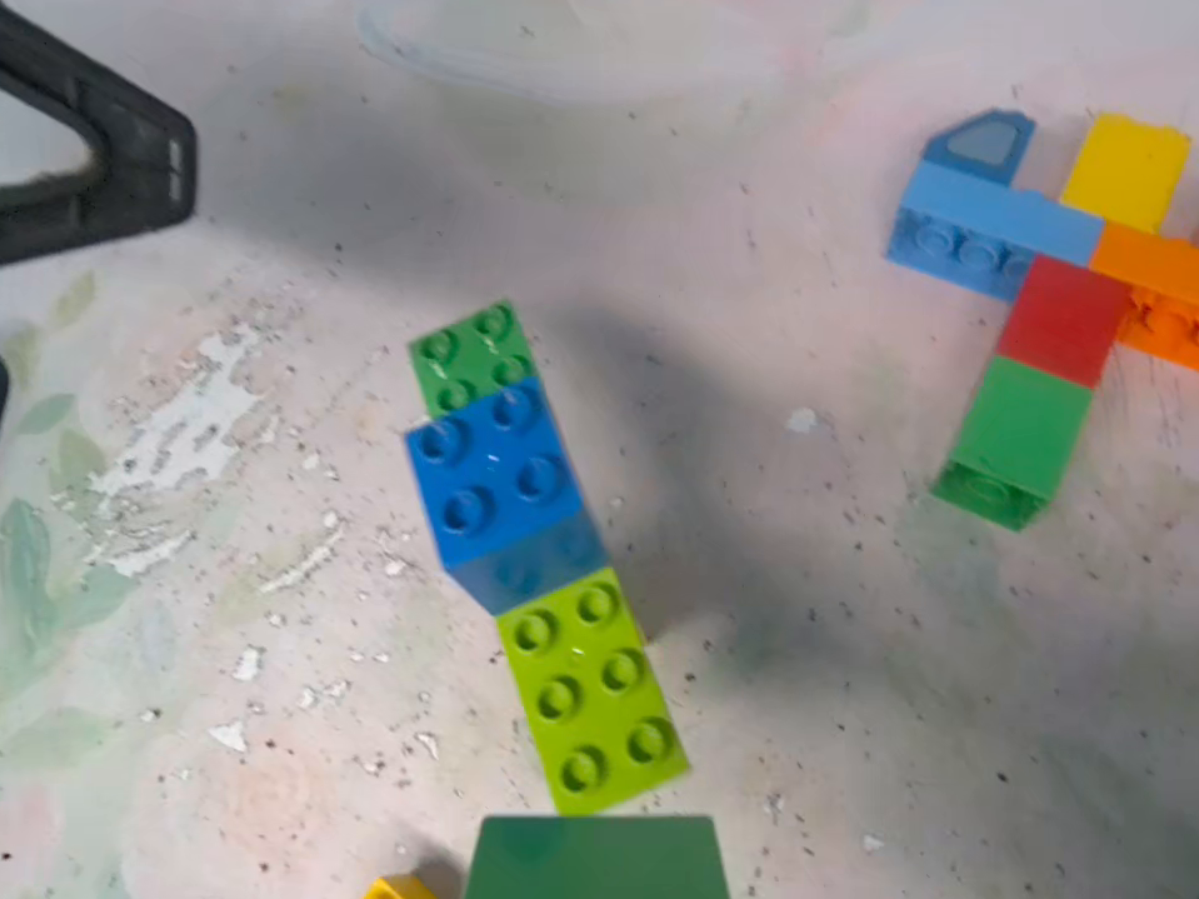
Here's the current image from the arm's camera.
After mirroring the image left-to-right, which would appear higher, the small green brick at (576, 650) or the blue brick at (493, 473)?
the blue brick
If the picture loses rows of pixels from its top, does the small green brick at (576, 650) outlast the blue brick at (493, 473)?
yes
